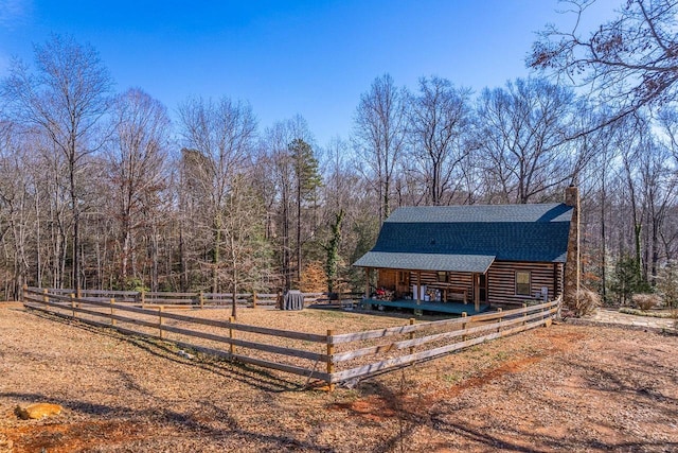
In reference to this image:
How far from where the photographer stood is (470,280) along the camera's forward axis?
22094 mm

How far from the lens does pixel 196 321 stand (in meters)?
10.3

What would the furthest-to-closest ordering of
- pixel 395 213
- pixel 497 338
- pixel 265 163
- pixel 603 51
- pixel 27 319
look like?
pixel 265 163 > pixel 395 213 > pixel 27 319 > pixel 497 338 > pixel 603 51

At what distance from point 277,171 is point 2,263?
21453 mm

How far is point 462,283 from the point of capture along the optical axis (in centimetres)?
2236

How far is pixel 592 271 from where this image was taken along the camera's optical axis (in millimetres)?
31656

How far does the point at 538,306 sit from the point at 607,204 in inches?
1139

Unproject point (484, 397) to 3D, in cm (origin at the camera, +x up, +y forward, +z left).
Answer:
(-324, 756, -277)

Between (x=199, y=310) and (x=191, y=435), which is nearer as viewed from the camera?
(x=191, y=435)

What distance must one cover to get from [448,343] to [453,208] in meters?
14.7

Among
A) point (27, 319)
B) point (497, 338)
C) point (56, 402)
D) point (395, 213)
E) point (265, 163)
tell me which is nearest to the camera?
point (56, 402)

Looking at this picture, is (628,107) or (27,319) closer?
(628,107)

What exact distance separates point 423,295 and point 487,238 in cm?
487

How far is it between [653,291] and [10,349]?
3420 cm

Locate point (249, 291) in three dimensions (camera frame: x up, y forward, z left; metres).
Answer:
(-4.41, 27.16, 6.11)

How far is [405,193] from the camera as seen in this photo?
4262cm

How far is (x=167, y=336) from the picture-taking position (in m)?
13.0

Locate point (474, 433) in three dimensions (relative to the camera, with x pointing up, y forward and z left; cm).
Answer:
(-309, 595, -202)

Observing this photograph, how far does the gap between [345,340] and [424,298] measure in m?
15.3

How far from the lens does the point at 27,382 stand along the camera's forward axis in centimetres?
755

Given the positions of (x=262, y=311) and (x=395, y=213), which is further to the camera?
(x=395, y=213)

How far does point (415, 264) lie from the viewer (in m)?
22.5

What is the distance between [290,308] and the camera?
23344mm
